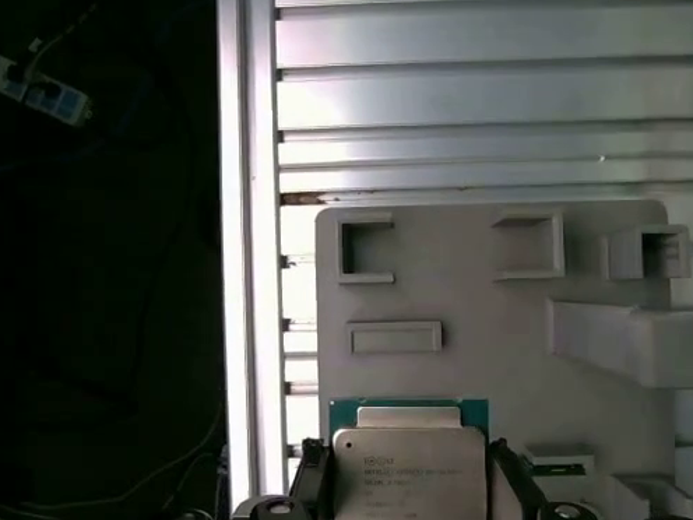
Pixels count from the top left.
estimated depth of the cpu at (x=411, y=492)	0.15 meters
Euclidean distance the cpu at (x=411, y=492) to point (x=42, y=489)	1.33 meters
depth reading for point (x=482, y=127)	0.35 meters
point (x=562, y=459) compared to point (x=201, y=397), nearer	point (x=562, y=459)
closest to lens, point (x=667, y=351) or point (x=42, y=489)	point (x=667, y=351)
dist point (x=482, y=127) to point (x=667, y=351)	0.20 meters
